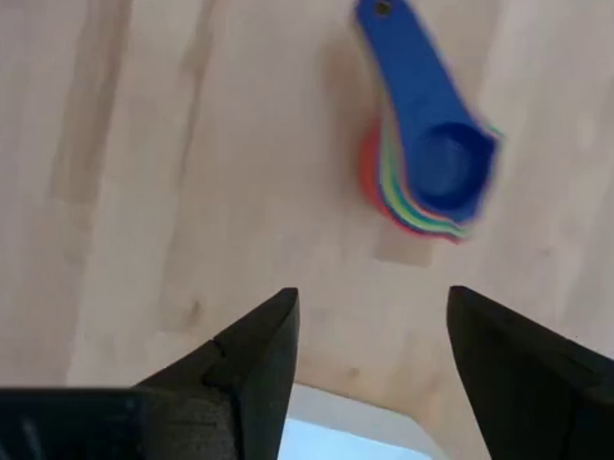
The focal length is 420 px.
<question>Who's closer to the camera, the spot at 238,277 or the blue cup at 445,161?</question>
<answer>the blue cup at 445,161</answer>
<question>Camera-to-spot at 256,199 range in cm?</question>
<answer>27.7 centimeters</answer>
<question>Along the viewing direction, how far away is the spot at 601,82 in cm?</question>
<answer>30.1 centimeters</answer>
